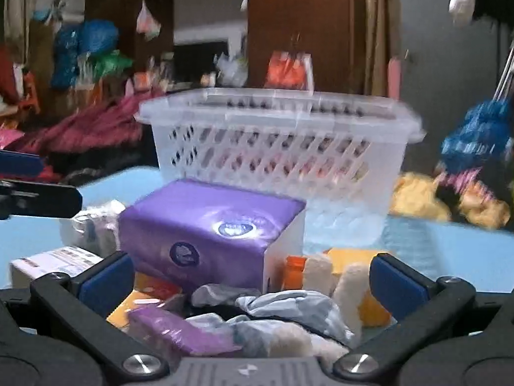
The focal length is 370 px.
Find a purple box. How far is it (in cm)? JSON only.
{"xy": [192, 233], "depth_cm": 23.4}
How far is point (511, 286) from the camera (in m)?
0.265
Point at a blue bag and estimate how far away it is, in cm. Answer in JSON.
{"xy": [98, 34], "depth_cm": 297.4}
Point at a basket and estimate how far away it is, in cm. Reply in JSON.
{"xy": [330, 150], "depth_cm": 32.2}
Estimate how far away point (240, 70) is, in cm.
287.9
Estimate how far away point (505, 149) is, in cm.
132.6
